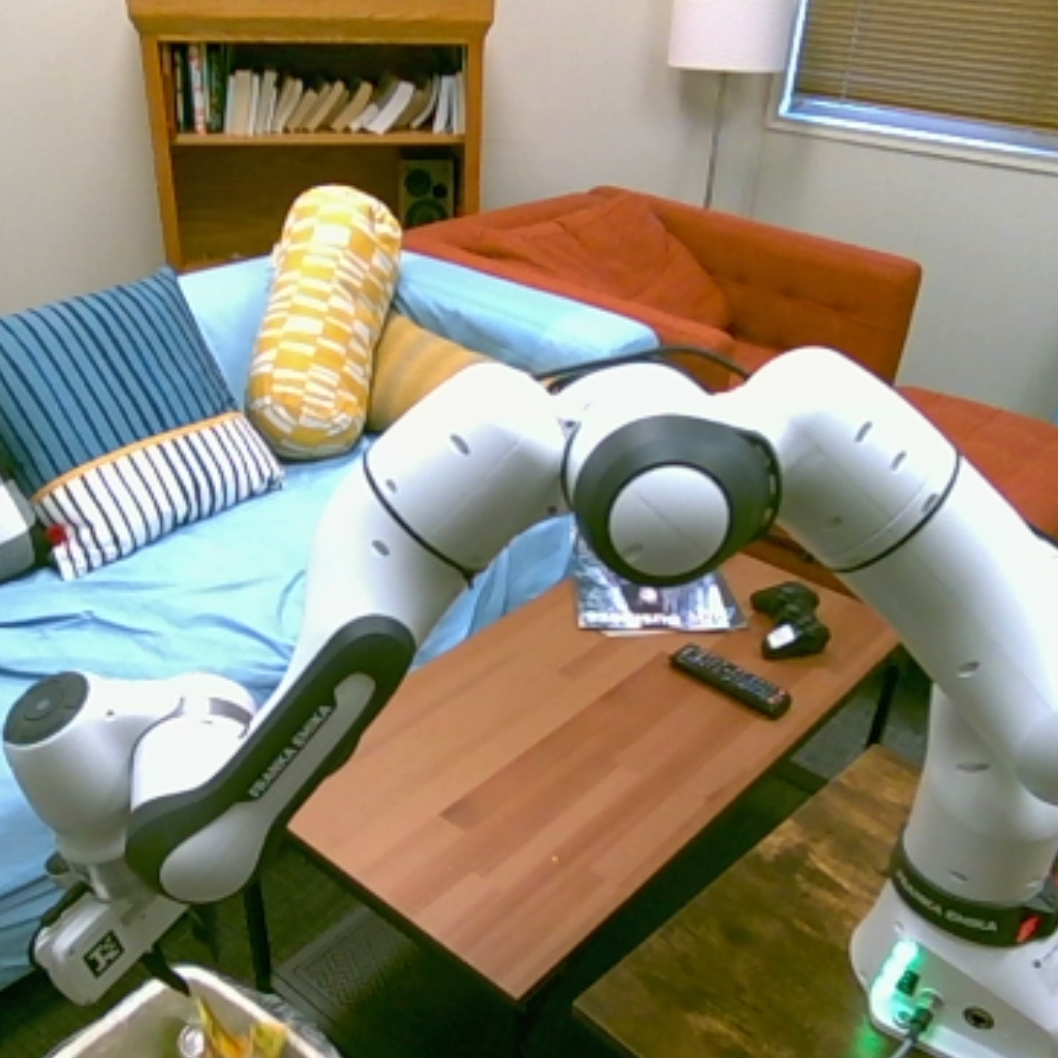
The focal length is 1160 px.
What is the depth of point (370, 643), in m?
0.727
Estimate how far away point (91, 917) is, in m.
0.893
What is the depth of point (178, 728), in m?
0.818
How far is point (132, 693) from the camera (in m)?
0.829
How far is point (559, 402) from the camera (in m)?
0.732
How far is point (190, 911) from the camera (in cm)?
99.1
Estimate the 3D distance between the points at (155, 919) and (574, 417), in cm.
53.5
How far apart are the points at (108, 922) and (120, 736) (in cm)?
17.6
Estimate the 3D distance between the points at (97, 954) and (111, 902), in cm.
4.4
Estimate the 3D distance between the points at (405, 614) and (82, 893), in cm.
36.4
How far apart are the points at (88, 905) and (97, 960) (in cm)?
4.6
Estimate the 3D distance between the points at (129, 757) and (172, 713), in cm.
4.7
